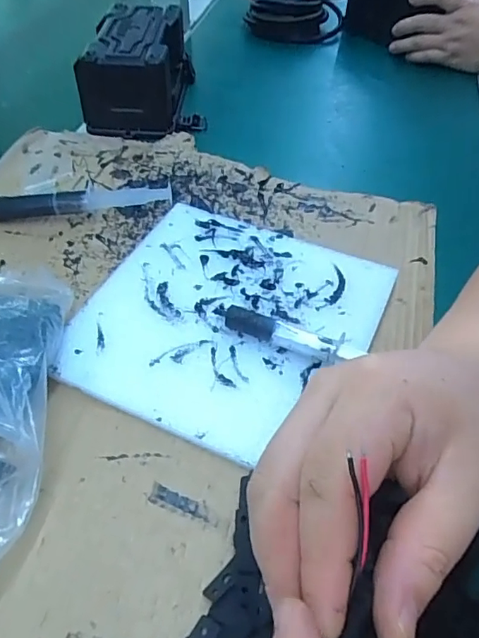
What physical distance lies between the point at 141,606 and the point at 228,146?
427 mm

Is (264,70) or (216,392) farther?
(264,70)

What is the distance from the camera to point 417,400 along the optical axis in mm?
166

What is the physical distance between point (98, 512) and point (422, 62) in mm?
646

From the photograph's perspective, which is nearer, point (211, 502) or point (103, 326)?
point (211, 502)

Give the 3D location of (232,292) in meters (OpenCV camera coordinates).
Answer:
(-0.006, -0.020, 0.389)

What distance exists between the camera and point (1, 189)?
1.527 ft

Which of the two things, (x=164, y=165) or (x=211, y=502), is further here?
(x=164, y=165)

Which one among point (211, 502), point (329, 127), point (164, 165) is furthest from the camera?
point (329, 127)

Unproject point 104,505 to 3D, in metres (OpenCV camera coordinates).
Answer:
(-0.078, 0.108, 0.294)

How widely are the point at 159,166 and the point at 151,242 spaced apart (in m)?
0.128

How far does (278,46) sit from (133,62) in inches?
11.42

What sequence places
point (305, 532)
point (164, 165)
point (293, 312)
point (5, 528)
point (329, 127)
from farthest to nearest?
point (329, 127)
point (164, 165)
point (293, 312)
point (5, 528)
point (305, 532)

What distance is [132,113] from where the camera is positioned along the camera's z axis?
0.540m

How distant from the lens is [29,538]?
28.0cm

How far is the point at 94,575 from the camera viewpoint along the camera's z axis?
10.60 inches

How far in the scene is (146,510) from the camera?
0.293 m

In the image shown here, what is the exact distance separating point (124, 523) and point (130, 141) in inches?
15.70

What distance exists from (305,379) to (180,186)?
0.811 feet

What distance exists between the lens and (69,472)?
30.6 cm

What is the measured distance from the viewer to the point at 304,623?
0.139 metres

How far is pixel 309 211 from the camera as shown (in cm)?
47.0

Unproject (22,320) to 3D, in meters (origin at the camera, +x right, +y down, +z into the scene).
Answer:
(-0.139, 0.001, 0.323)
